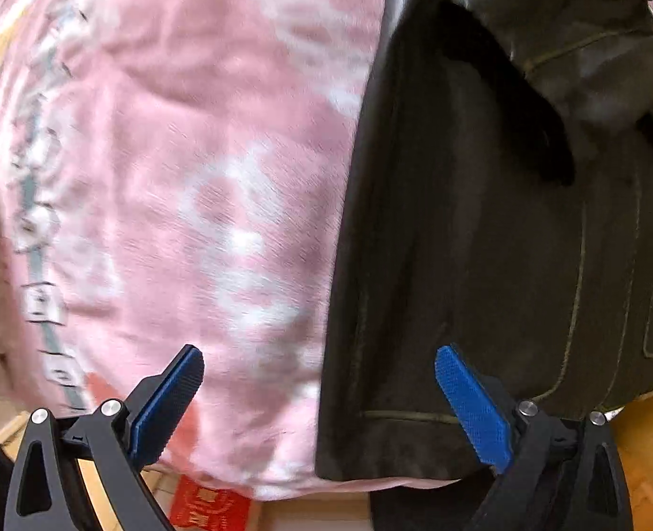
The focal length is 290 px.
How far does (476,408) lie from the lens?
0.077 meters

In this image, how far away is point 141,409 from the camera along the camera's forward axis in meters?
0.060

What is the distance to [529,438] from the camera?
5.1 cm

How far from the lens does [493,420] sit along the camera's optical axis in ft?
0.216

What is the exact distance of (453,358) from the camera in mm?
99

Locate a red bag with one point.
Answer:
[215, 509]

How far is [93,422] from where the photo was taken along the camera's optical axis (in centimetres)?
4.9

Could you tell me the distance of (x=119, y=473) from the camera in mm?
36

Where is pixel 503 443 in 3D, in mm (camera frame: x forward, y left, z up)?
(56, -48, -47)

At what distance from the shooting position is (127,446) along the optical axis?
0.048 meters

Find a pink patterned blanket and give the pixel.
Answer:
[200, 187]

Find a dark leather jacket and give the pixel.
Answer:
[503, 245]

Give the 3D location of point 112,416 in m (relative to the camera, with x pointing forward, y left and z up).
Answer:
(0.053, 0.055, -0.039)
